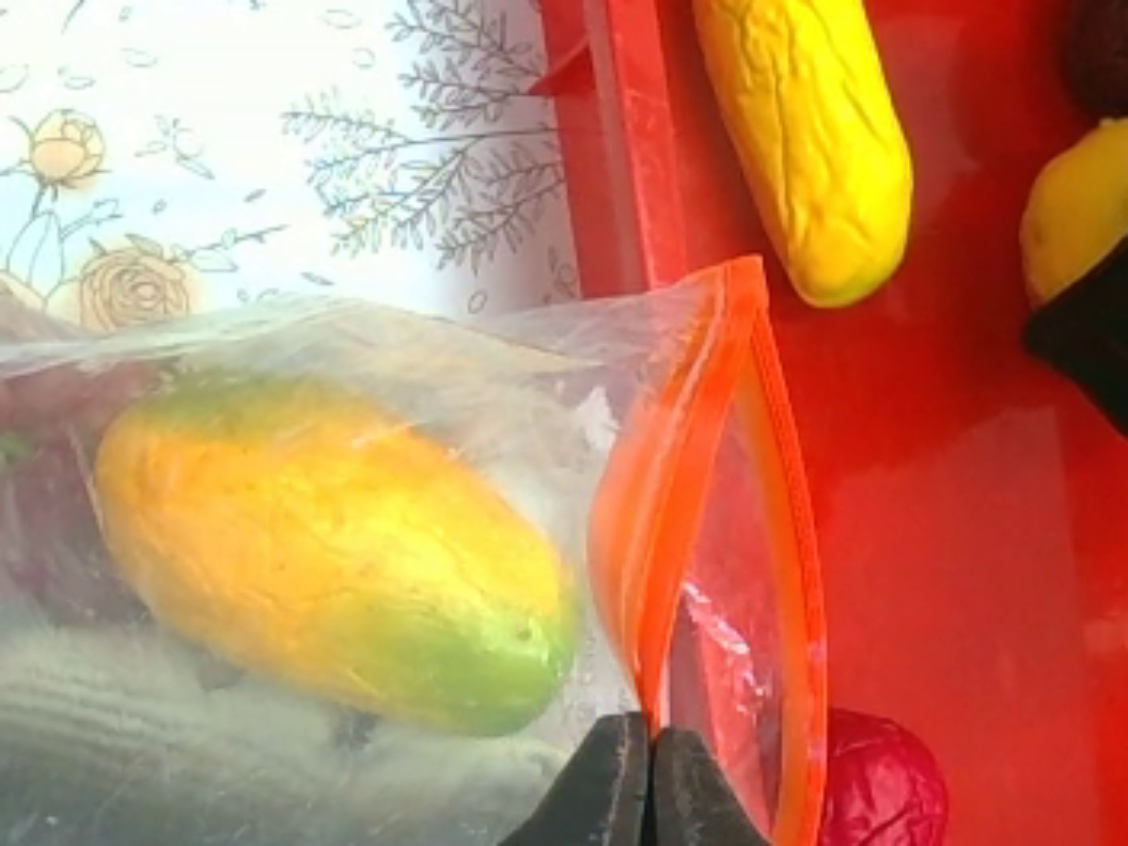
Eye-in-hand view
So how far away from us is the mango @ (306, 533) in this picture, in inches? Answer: 10.0
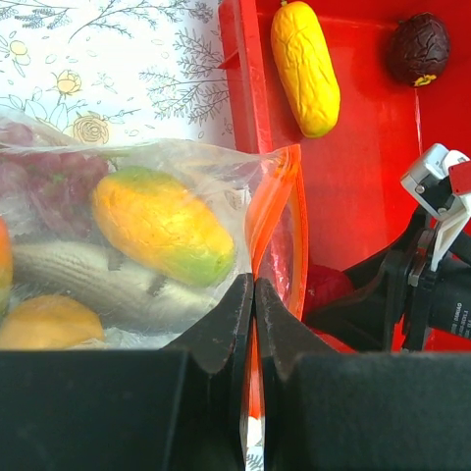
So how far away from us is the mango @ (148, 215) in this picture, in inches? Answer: 9.6
